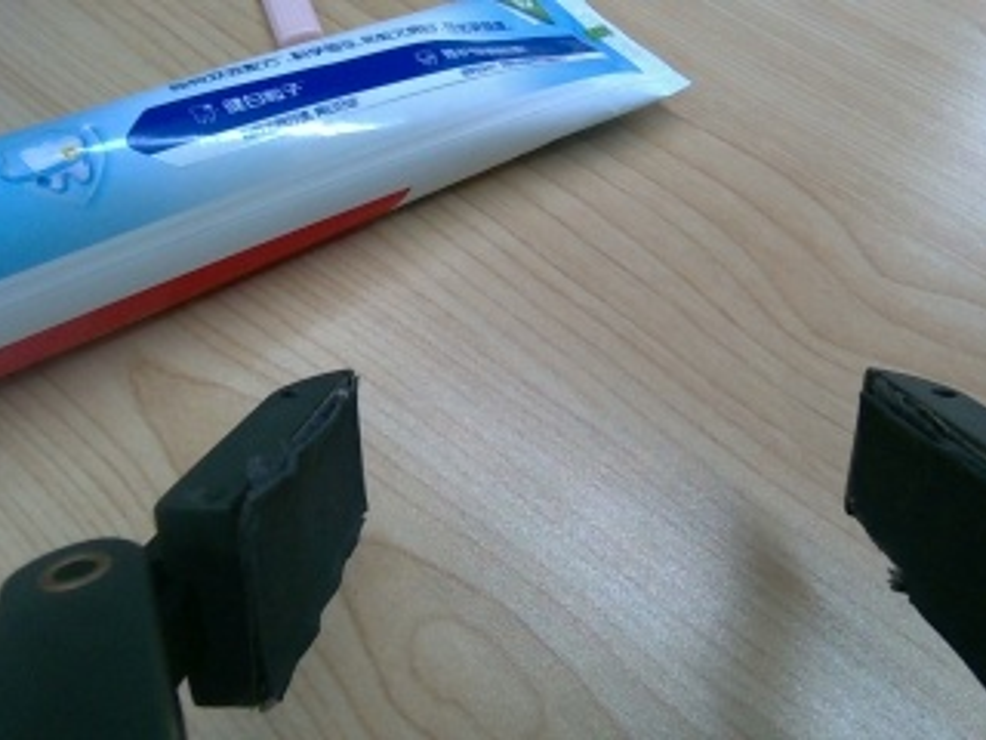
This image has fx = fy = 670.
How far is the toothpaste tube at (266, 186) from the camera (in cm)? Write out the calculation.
True span ~ 3.7 cm
Edge pixels: (218, 68), (292, 251)
Span in pixels = sqrt((292 - 218)**2 + (251 - 68)**2) = 197 px
Distance from the camera = focal length * true span / span in pixels = 670 * 3.7 / 197 = 12.6 cm
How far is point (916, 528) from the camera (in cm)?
7.9
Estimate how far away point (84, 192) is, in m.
0.114
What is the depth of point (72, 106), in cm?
17.1
